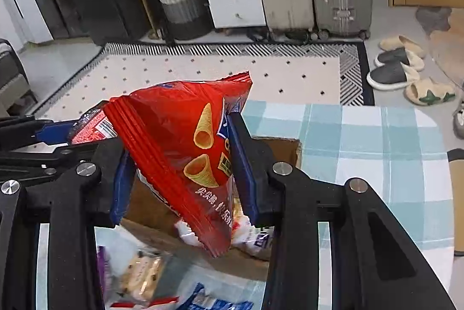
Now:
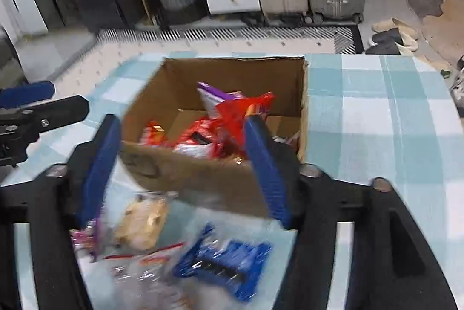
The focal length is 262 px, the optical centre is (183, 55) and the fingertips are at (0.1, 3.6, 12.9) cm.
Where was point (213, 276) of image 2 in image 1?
out of view
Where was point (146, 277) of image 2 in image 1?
out of view
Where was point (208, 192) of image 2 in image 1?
[199, 256]
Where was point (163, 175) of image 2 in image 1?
[158, 242]
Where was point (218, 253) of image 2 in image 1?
[206, 309]
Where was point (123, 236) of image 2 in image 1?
[125, 287]
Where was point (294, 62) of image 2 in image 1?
[290, 143]
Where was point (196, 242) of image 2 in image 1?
[187, 299]
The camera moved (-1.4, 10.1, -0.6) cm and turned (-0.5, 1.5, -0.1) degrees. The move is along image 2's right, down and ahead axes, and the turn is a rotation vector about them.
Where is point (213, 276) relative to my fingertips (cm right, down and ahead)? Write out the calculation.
Match in image 1: out of view, so can't triangulate
Depth ~ 18.6 cm
Right of the camera ~ 2.9 cm
Down from the camera ~ 21.5 cm
Offset = (right, down, depth) - fingertips = (2.9, 21.5, 18.6) - (0.1, 3.6, 12.9) = (2.8, 17.9, 5.7) cm
Is that point where the fingertips would close? no
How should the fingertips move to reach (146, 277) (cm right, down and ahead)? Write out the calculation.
Match in image 1: out of view, so can't triangulate
Depth ~ 17.9 cm
Right of the camera ~ -3.5 cm
Down from the camera ~ 21.0 cm
Offset = (right, down, depth) - fingertips = (-3.5, 21.0, 17.9) - (0.1, 3.6, 12.9) = (-3.6, 17.4, 5.0) cm
Is that point where the fingertips would close? no
